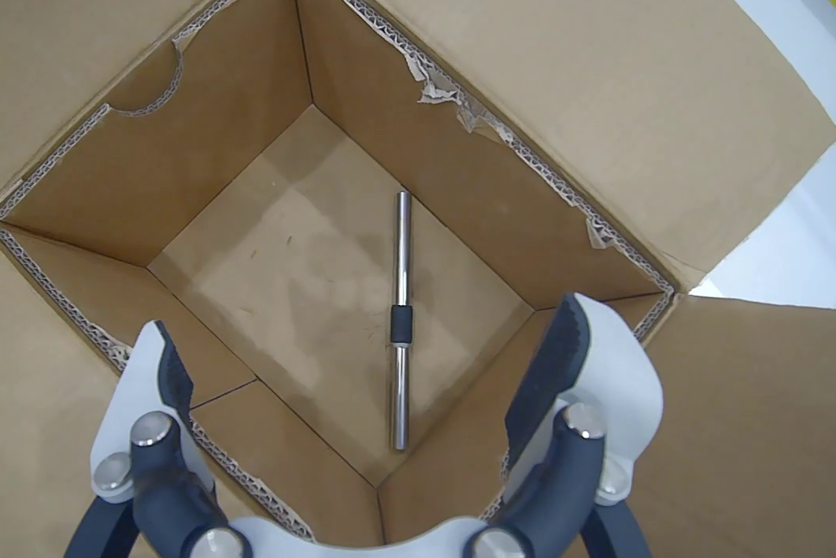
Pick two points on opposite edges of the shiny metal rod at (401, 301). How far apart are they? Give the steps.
Actual size: about 22.0 cm
Endpoints: (400, 450), (402, 190)
Size in the image = sqrt((402 - 400)^2 + (450 - 190)^2) = 260 px
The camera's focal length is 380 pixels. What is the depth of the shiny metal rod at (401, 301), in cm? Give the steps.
Depth = focal length * actual size / size in the image = 380 * 22.0 / 260 = 32.2 cm
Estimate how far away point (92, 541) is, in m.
0.07
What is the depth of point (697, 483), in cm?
13.3
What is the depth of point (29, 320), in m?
0.18
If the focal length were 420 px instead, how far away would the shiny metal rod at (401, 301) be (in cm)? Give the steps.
Depth = focal length * actual size / size in the image = 420 * 22.0 / 260 = 35.5 cm
